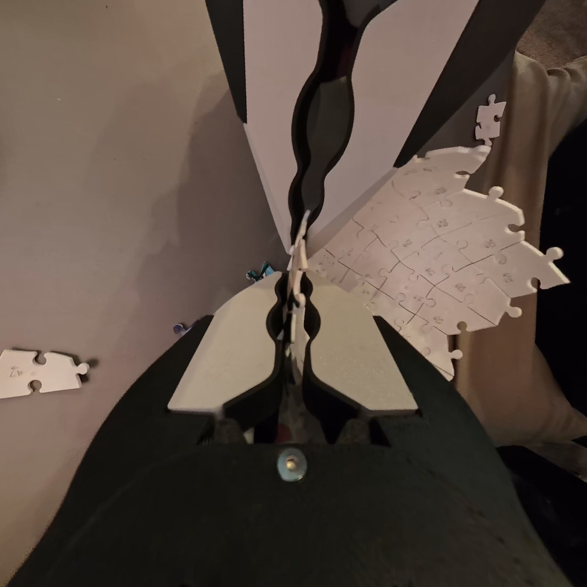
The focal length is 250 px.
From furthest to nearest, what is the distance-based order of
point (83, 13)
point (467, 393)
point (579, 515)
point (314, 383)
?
point (579, 515)
point (467, 393)
point (83, 13)
point (314, 383)

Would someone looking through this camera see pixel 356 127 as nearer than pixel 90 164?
Yes

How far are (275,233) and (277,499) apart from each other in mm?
139

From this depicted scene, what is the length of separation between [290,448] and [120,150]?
0.535 ft

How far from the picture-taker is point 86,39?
0.123 meters

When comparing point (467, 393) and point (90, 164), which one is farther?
point (467, 393)

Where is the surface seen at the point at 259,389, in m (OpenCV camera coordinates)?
(-0.009, 0.026, 0.067)

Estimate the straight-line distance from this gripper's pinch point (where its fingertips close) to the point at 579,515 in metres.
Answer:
0.438

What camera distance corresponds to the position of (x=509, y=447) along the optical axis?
1.208 feet

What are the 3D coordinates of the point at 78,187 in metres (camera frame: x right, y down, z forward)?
(-0.111, -0.055, 0.127)

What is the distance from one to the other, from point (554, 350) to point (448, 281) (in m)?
0.199

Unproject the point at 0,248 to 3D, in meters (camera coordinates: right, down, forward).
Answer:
(-0.142, -0.022, 0.119)

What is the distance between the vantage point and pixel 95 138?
127 millimetres

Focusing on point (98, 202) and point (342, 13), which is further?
point (98, 202)

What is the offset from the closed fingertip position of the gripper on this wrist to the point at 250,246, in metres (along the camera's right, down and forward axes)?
(-0.028, -0.019, 0.013)

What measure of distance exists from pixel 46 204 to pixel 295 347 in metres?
0.143

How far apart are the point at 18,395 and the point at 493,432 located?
1.236 feet

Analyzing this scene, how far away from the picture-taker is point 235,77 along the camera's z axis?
84 millimetres

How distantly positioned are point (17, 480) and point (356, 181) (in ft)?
0.727

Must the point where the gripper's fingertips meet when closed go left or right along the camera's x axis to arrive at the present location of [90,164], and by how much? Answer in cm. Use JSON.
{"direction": "left", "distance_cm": 10.5}

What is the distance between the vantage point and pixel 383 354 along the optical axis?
0.256 feet

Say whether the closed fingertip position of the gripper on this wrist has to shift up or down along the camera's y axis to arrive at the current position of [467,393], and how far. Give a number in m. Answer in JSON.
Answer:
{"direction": "down", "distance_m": 0.103}

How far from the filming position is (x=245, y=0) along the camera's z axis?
0.072 metres

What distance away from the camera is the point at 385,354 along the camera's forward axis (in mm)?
78

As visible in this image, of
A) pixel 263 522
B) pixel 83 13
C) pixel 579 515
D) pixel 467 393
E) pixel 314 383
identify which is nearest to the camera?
pixel 263 522

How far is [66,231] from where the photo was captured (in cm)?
12.7

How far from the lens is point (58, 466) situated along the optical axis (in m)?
0.133
